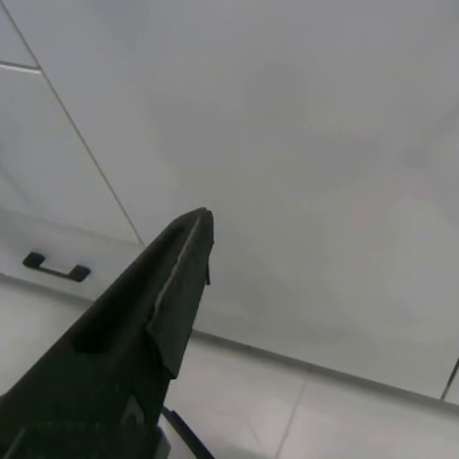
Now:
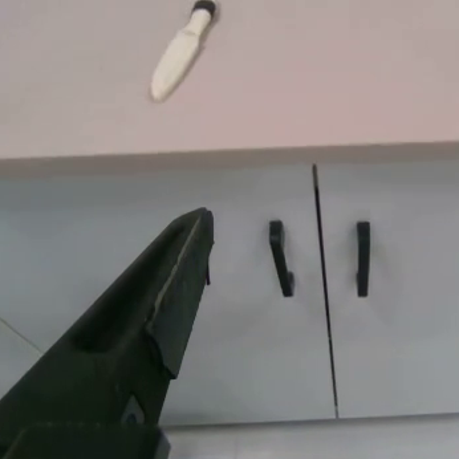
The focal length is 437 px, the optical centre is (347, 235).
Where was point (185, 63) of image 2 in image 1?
out of view
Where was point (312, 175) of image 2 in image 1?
out of view
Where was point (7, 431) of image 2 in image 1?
on the gripper
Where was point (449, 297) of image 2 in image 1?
out of view
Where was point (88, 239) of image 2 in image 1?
out of view
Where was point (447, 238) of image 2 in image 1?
out of view
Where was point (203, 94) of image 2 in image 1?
out of view
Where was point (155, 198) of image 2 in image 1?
out of view
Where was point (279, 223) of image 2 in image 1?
out of view
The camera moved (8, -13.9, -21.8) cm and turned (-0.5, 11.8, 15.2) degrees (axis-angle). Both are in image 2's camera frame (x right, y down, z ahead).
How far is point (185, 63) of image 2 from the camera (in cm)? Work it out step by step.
Match in image 1: out of view, so can't triangulate
Depth by eye ≈ 38.3 cm
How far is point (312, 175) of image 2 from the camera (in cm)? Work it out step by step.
Match in image 1: out of view, so can't triangulate
Depth by eye ≈ 36.4 cm
